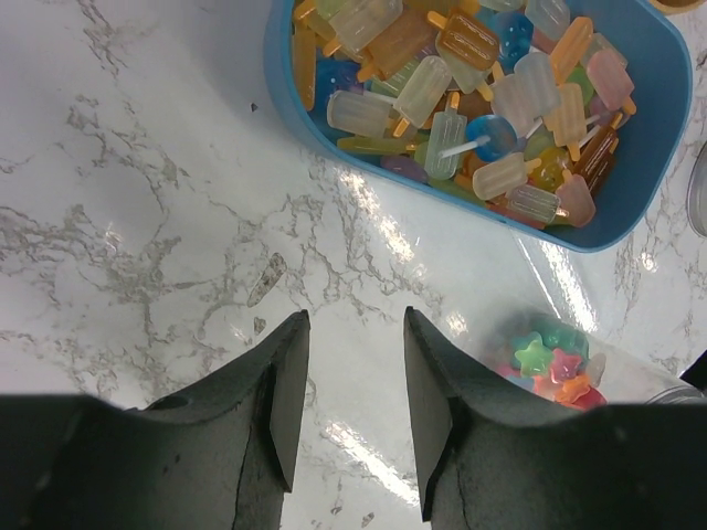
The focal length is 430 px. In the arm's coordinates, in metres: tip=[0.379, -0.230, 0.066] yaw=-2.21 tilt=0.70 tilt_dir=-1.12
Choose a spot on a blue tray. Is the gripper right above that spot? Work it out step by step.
Blue tray: at (636, 28)
Going straight down, the gripper lands at: (313, 278)
Error right in the picture ≈ 0.136 m
Error up in the picture ≈ 0.106 m
Picture right, in the arm's axes = (cos(yaw), sin(yaw)) = (cos(-2.21), sin(-2.21)) = (-0.597, -0.803)
Picture up, in the arm's axes = (-sin(yaw), cos(yaw)) = (0.803, -0.597)
Move = error right × picture right + error up × picture up = 0.136 × (-0.597, -0.803) + 0.106 × (0.803, -0.597) = (0.004, -0.172) m
Goal = tip + move = (0.379, -0.230) + (0.004, -0.172) = (0.383, -0.402) m
Distance to move = √(0.004² + (-0.172)²) = 0.172 m
Lined up (within 0.02 m)? 0.172 ≥ 0.02, so no
